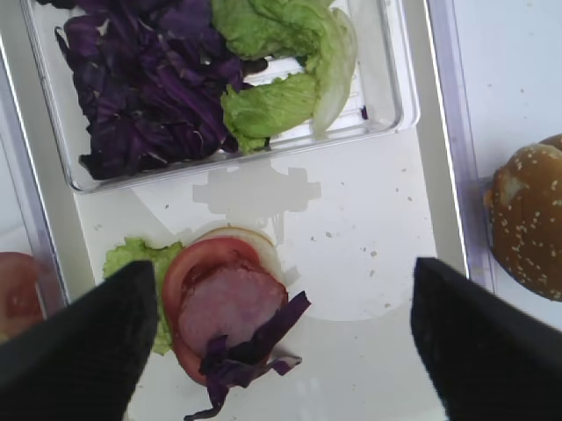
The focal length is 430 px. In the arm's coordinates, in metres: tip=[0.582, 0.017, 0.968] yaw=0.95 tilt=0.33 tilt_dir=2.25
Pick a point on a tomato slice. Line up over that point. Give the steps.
Tomato slice: pixel (198, 264)
Where the gripper would land: (258, 217)
Gap right in the image: about -0.037 m
Gap up in the image: about -0.024 m
Image right, in the arm's axes = (cos(yaw), sin(yaw)) = (cos(0.95), sin(0.95)) = (0.582, 0.813)
Image up, in the arm's axes = (-sin(yaw), cos(yaw)) = (-0.813, 0.582)
Move = gap right * image right + gap up * image up = -0.037 * (0.582, 0.813) + (-0.024) * (-0.813, 0.582) = (-0.002, -0.044) m
Target = tip + move = (0.582, 0.017) + (-0.002, -0.044) = (0.580, -0.027) m
Length of the move = sqrt((-0.002)^2 + (-0.044)^2) = 0.044 m
Lined up before the move (within 0.02 m)? 0.044 >= 0.02, so no
